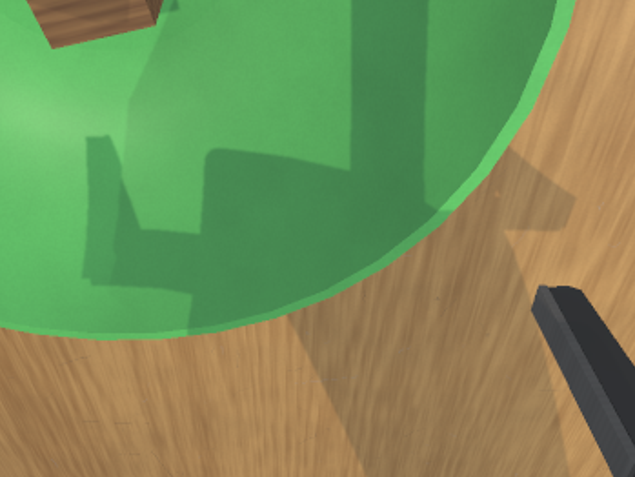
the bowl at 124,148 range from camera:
19 centimeters
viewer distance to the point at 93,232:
19 centimeters
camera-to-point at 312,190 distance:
18 centimeters
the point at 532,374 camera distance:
30 centimeters
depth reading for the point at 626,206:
23 centimeters
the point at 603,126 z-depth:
21 centimeters
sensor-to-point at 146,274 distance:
19 centimeters
